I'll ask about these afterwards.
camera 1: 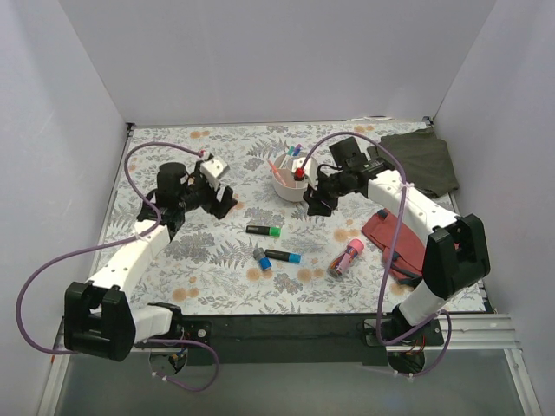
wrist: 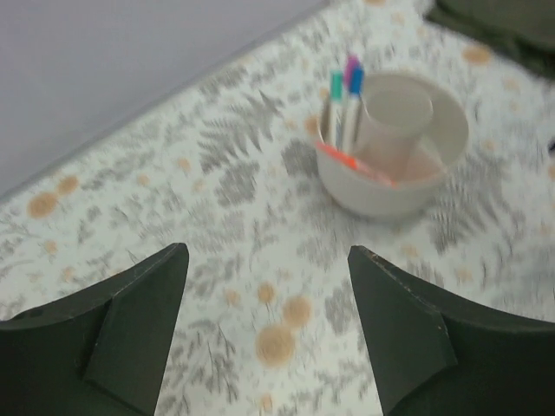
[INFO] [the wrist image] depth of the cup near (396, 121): 32cm
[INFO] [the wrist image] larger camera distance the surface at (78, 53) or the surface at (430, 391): The surface at (78, 53)
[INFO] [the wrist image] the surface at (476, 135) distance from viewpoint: 44cm
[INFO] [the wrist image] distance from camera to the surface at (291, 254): 39cm
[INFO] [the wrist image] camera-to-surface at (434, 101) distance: 35cm
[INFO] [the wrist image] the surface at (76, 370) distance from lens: 7cm
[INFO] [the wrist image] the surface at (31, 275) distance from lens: 40cm
